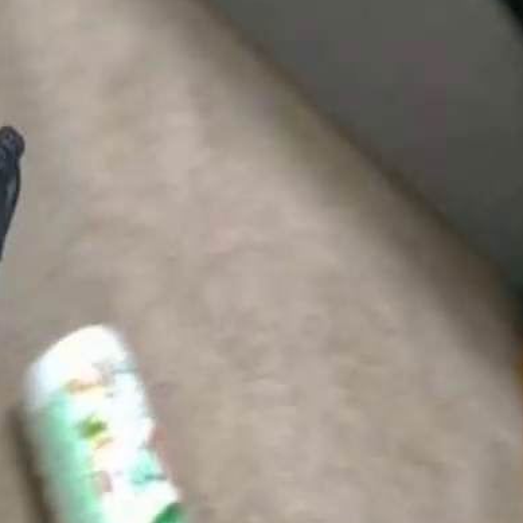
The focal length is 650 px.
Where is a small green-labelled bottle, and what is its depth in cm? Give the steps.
Pixel: (110, 463)
Edges: (42, 494), (159, 454)
Apparent size = √((159 - 42)² + (494 - 454)²) = 124 px
Real size ≈ 5.4 cm
Distance = focal length · real size / apparent size = 650 · 5.4 / 124 = 28.3 cm
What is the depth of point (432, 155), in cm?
66.5
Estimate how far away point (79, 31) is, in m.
0.464
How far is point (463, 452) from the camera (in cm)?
55.7
